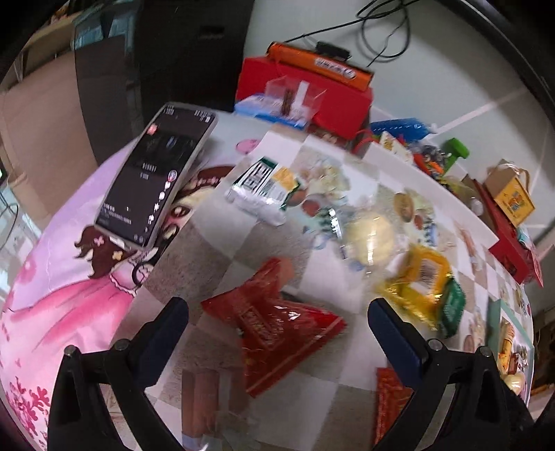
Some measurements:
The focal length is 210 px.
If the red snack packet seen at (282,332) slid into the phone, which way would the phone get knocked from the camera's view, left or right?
left
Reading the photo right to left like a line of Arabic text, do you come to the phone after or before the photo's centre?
after
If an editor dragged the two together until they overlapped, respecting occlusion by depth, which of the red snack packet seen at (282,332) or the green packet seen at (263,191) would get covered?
the green packet
